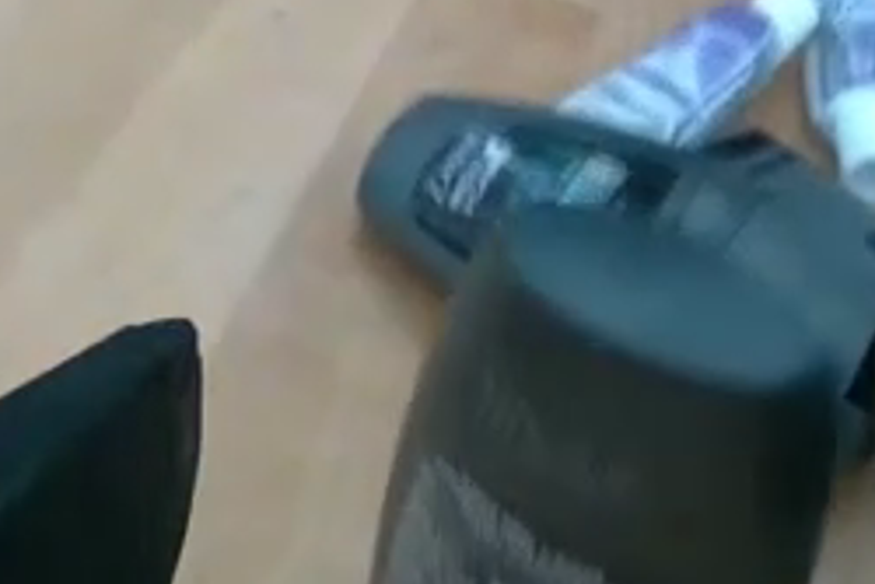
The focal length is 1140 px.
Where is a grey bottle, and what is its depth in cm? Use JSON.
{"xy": [610, 428], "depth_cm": 8.6}
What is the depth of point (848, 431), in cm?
17.9
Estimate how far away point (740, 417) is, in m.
0.085
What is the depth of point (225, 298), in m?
0.223
